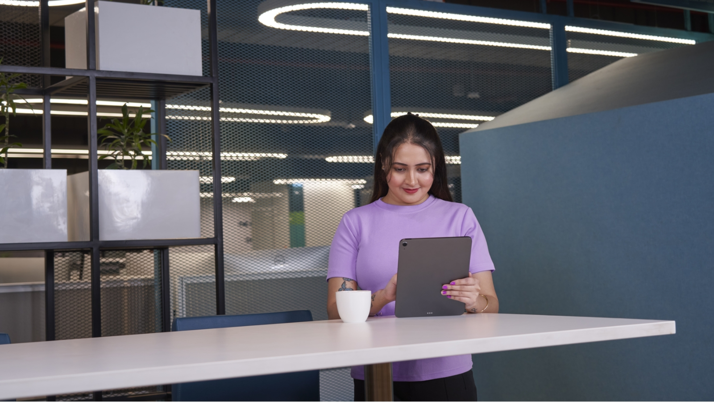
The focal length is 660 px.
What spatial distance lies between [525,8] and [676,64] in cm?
114

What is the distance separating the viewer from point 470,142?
359cm

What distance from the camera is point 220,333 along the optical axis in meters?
1.43

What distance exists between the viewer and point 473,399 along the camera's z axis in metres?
1.68

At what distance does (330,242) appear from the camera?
3328 mm

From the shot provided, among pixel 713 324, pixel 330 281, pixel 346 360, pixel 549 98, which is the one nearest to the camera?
pixel 346 360

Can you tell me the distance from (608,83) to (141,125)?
2.31m

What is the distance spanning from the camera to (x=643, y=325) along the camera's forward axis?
1.21 m

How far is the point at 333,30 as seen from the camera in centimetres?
348

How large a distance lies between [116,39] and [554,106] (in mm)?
2188

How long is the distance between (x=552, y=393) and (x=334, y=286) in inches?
70.3

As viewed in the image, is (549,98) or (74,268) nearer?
(74,268)

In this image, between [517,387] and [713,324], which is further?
[517,387]

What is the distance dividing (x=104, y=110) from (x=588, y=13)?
296 cm

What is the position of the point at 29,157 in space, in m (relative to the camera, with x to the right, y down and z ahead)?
(-1.36, -0.18, 2.72)

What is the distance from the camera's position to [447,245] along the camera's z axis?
1524 millimetres

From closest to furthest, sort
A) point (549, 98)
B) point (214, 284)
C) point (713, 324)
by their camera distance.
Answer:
point (713, 324), point (214, 284), point (549, 98)

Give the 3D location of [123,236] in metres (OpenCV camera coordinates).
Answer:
(-0.80, 0.12, 2.25)

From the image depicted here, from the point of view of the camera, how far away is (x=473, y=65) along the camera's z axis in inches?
150

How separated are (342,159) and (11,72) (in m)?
1.67

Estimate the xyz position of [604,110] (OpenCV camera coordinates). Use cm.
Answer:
(112, -41, 296)

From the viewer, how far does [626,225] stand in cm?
285

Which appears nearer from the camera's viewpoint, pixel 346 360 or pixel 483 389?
pixel 346 360
